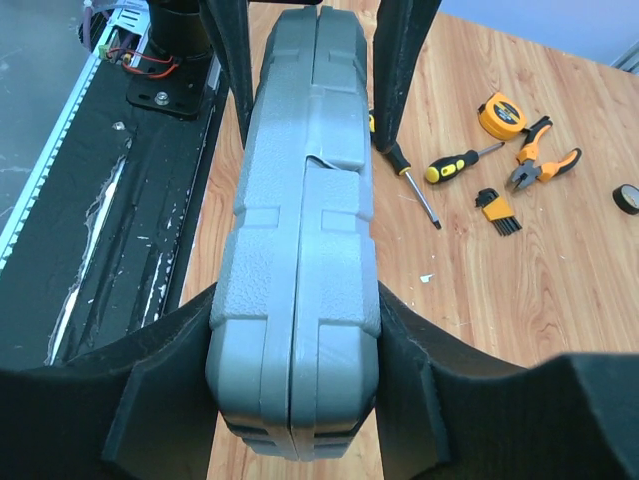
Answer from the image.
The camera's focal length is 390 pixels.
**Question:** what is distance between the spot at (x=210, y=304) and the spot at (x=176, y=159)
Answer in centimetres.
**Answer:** Around 29.5 centimetres.

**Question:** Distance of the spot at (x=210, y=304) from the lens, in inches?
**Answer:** Around 4.5 inches.

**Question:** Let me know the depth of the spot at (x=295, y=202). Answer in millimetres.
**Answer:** Around 121 millimetres.

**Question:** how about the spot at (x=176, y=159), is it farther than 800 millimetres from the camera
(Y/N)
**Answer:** N.

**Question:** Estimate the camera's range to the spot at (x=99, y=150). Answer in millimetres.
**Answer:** Around 350 millimetres.

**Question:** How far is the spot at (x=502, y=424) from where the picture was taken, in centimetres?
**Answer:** Around 4.9 centimetres.

